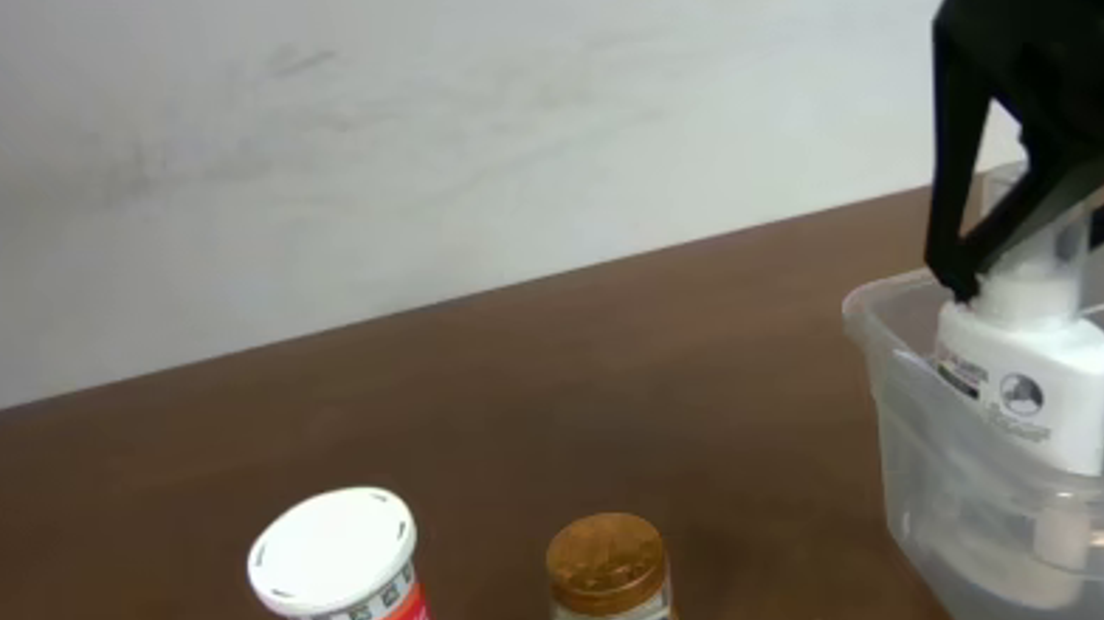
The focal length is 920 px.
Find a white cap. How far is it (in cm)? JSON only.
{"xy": [339, 542], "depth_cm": 17.8}
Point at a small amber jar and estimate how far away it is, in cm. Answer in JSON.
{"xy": [606, 550], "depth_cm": 29.4}
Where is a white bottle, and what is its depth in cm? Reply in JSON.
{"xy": [1026, 356], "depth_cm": 25.3}
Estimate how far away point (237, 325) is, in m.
0.602
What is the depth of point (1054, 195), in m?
0.231
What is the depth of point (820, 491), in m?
0.384
